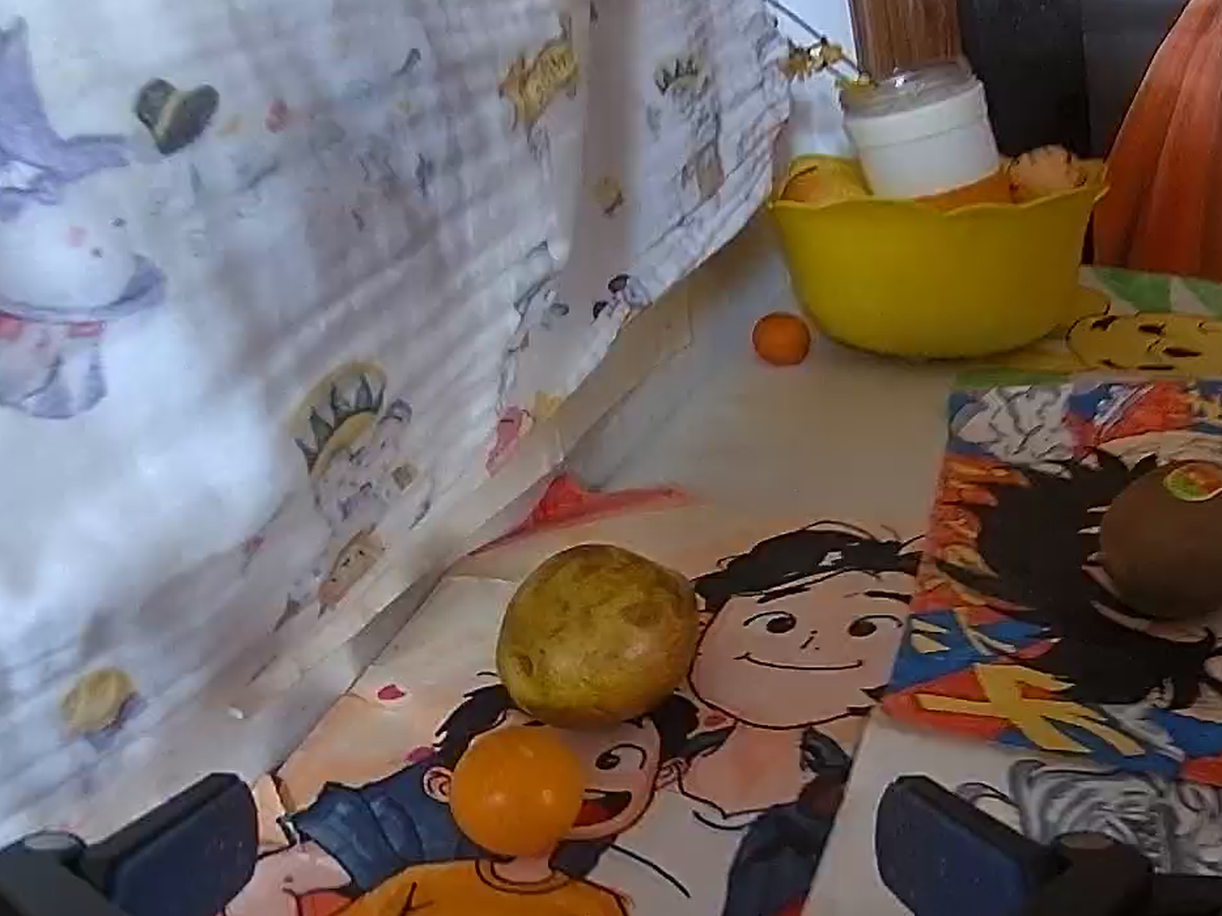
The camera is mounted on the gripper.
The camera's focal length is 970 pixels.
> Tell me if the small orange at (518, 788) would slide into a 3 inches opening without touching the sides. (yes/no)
Yes
